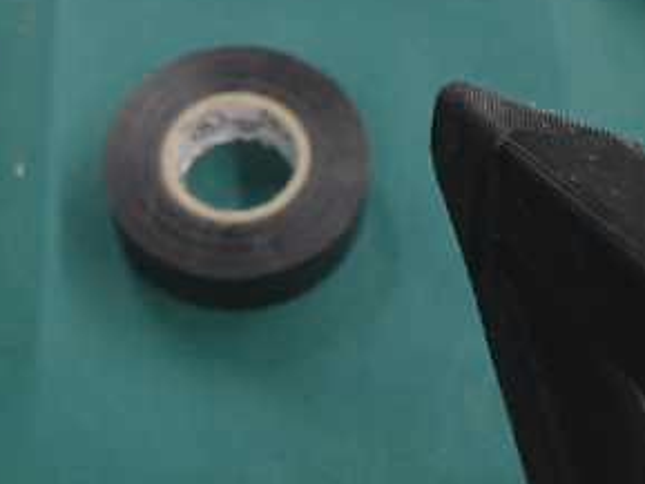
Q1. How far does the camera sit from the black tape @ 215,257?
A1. I'd estimate 0.339 m.

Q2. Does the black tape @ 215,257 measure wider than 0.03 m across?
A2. Yes

